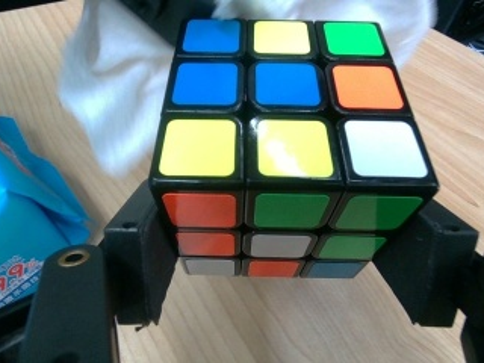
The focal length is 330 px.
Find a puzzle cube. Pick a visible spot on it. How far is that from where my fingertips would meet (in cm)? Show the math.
Where the fingertips would meet: pixel (265, 200), depth ~ 11.2 cm
Puzzle cube: pixel (291, 129), depth ~ 6.1 cm
Ahead = object depth - fingertip depth = 6.1 - 11.2 = -5.1 cm
Right of the fingertips ~ 0.1 cm
Down from the fingertips ~ -1.6 cm
Total distance = sqrt(ahead**2 + right**2 + down**2) = sqrt((-5.1)**2 + 0.1**2 + (-1.6)**2) = 5.3 cm
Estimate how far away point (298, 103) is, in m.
0.065
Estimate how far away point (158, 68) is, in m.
0.116
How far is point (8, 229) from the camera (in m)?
0.125
